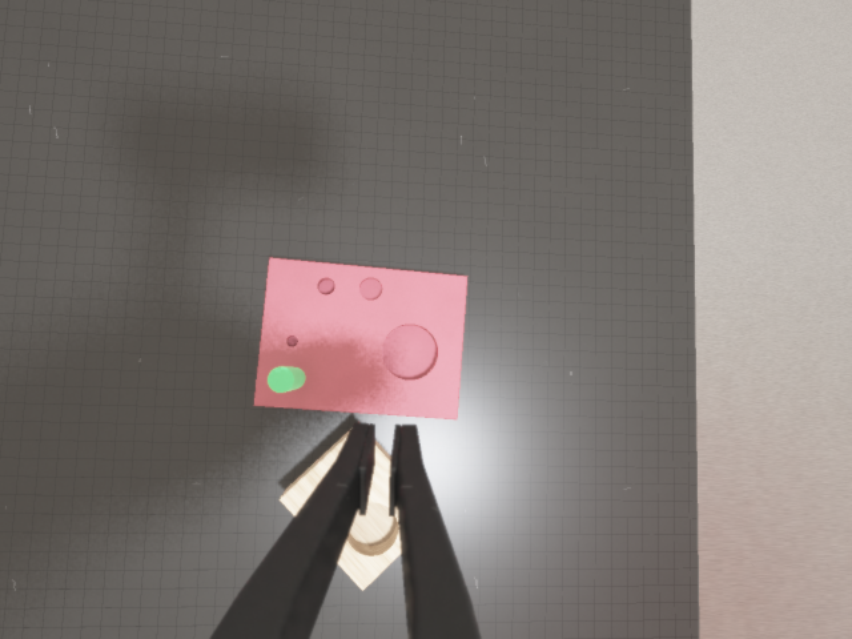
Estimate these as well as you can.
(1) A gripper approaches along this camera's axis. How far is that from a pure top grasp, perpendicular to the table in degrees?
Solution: 8
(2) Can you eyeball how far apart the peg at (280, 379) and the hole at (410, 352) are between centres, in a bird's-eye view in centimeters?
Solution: 6
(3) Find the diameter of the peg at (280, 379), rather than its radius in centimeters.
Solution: 1
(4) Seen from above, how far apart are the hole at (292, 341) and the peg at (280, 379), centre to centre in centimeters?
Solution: 2
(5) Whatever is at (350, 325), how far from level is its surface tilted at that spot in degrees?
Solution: 0
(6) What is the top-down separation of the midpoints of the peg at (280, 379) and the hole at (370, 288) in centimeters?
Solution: 6
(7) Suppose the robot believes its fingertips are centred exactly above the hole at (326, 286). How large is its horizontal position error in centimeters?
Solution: 7
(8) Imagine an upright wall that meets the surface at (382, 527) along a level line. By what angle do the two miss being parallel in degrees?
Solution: 90
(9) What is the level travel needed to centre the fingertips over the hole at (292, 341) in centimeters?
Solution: 6
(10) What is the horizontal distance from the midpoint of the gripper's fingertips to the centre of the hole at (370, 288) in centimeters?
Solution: 7
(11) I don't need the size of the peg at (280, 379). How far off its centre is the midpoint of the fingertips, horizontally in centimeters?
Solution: 5
